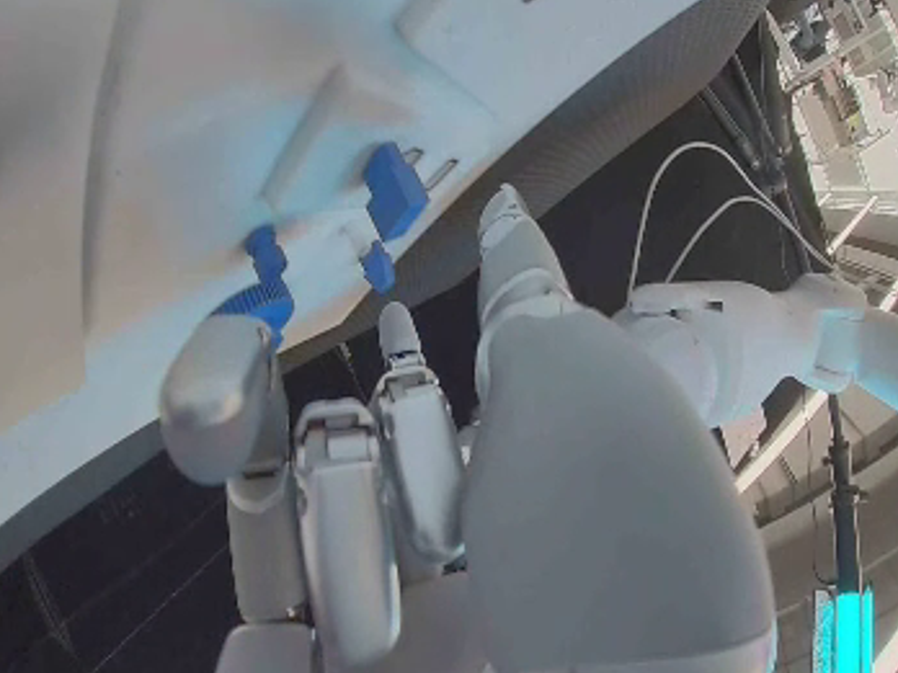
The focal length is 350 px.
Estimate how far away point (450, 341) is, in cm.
96.6
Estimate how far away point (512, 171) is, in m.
0.298
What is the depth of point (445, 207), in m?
0.265
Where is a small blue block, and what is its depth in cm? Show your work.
Pixel: (398, 194)
Opposite edges: (372, 158), (410, 226)
Apparent size = sqrt((410 - 372)**2 + (226 - 158)**2) = 78 px
Real size ~ 2.8 cm
Depth = focal length * real size / apparent size = 350 * 2.8 / 78 = 12.6 cm
